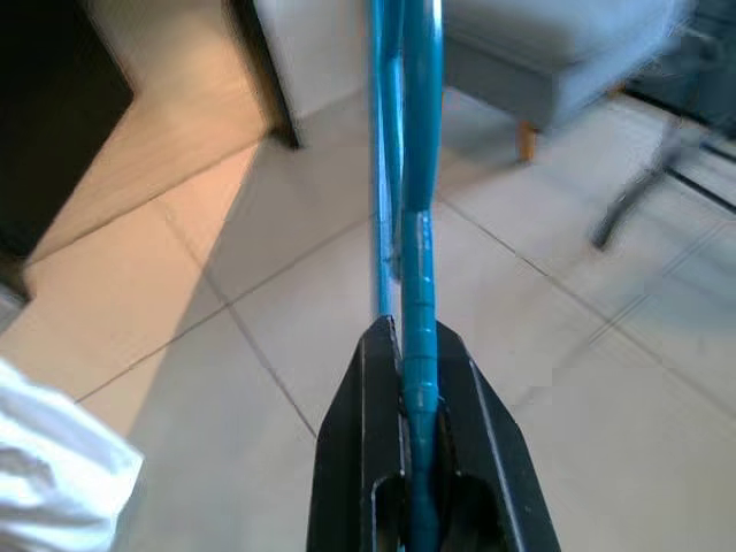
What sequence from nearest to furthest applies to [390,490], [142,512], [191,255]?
1. [390,490]
2. [142,512]
3. [191,255]

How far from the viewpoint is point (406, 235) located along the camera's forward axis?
80 millimetres

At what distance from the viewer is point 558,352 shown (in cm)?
85.1

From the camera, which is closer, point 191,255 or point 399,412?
point 399,412

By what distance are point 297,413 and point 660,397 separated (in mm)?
636

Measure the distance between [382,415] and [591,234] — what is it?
3.373 ft

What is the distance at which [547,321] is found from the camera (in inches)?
34.80

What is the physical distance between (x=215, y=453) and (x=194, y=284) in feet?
1.25

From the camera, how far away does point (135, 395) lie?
89.9cm

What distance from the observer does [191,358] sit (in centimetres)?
93.5

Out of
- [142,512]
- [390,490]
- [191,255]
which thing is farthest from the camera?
[191,255]

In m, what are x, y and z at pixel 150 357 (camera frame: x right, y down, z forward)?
(-0.445, 0.175, 0.944)

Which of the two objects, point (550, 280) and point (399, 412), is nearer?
point (399, 412)

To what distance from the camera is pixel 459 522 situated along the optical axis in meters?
0.07

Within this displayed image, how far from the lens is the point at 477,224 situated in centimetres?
103.2

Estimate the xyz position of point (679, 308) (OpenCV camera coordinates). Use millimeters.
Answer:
(583, 70, 868)

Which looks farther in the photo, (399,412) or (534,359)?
(534,359)

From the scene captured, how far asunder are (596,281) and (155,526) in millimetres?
911

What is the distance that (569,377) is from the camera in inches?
32.46

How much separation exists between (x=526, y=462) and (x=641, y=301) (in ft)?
3.14

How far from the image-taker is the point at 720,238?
93.6 cm

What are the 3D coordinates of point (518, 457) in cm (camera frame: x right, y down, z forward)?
(2.2, 2.7, 6.7)
